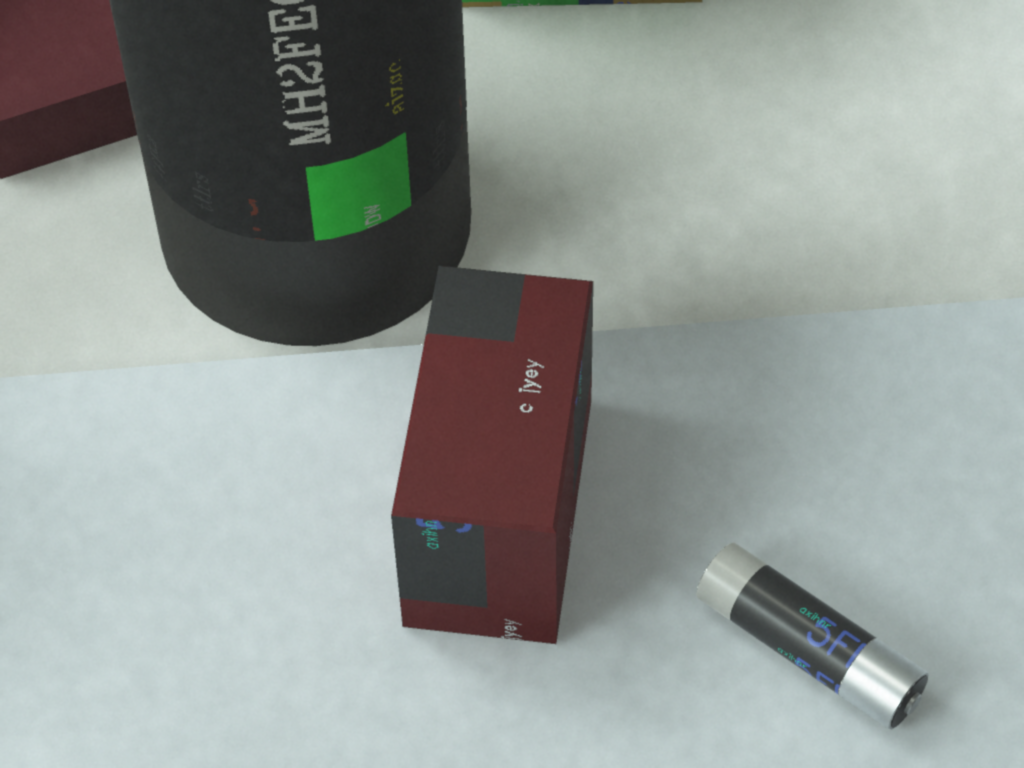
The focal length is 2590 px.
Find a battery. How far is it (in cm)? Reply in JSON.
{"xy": [812, 635], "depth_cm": 53.4}
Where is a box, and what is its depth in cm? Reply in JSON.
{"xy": [494, 455], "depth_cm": 52.1}
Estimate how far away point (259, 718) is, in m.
0.541
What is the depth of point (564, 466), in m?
0.520
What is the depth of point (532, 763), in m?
0.534
